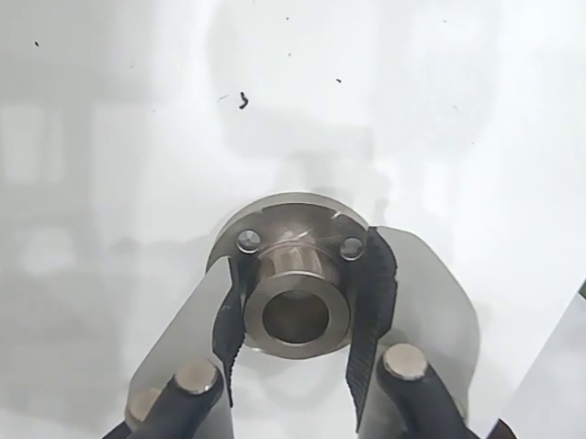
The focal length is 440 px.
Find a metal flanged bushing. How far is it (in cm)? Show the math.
Position in the image: (297, 249)
Edge pixels: (270, 352), (296, 195)
Size in pixels = √((296 − 270)² + (352 − 195)²) = 159 px
True size ≈ 4.5 cm
Distance = focal length × true size ÷ size in pixels = 440 × 4.5 ÷ 159 = 12.5 cm
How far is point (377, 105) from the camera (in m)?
0.114
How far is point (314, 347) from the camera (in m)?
0.126
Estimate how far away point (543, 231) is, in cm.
13.1
